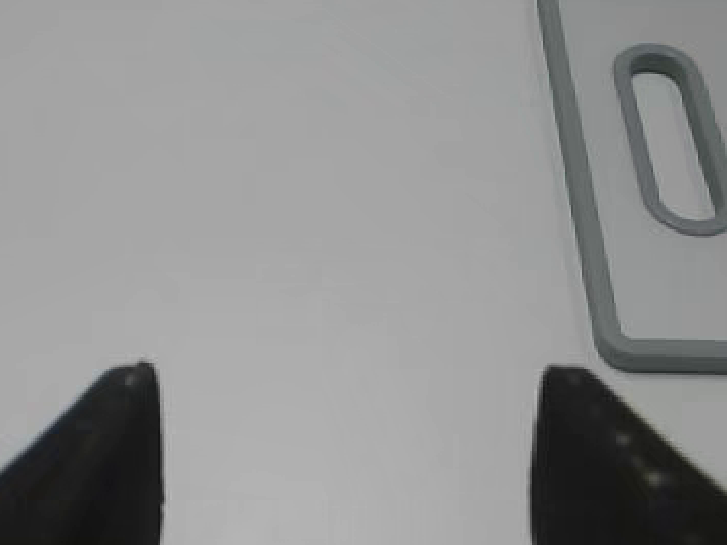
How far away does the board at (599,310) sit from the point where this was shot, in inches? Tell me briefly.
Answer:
Close to 15.8 in.
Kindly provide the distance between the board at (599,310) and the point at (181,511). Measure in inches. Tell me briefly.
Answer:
roughly 6.9 in
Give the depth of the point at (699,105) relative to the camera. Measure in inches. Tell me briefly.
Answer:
Approximately 18.2 in.
